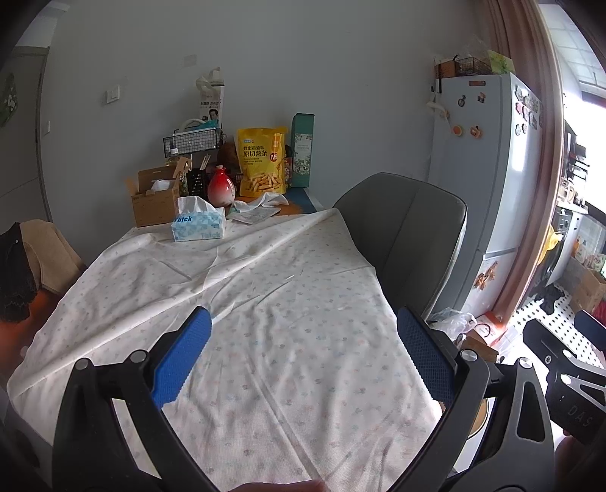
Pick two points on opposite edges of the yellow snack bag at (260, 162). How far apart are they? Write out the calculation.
Real size ≈ 18.3 cm
Edges: (239, 163), (284, 162)
Size in pixels = sqrt((284 - 239)^2 + (163 - 162)^2) = 45 px
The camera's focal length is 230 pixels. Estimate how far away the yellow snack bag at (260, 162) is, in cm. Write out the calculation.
Distance from the camera = focal length * real size / size in pixels = 230 * 18.3 / 45 = 93.5 cm
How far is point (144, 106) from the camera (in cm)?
84.2
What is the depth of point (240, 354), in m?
0.284
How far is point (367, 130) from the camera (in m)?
1.082
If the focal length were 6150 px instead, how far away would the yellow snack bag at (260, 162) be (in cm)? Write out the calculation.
Distance from the camera = focal length * real size / size in pixels = 6150 * 18.3 / 45 = 2501.0 cm
